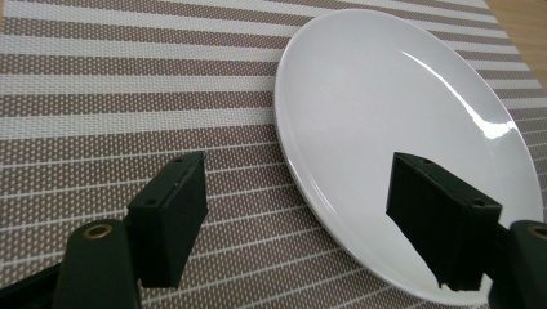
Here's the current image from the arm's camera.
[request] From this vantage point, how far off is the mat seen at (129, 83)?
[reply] About 14.4 cm.
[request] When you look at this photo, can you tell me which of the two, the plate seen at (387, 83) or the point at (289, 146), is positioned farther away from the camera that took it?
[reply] The plate seen at (387, 83) sits farther back.
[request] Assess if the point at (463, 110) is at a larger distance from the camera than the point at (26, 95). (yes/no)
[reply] yes
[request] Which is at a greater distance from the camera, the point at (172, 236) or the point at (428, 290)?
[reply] I think the point at (428, 290).
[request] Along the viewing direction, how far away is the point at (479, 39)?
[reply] Estimated at 29.3 cm.
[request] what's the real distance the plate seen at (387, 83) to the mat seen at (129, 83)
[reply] Straight line: 17.6 cm.
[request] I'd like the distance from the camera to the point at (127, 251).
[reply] About 5.7 cm from the camera.
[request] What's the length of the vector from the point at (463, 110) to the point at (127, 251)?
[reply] 25.6 cm or so.
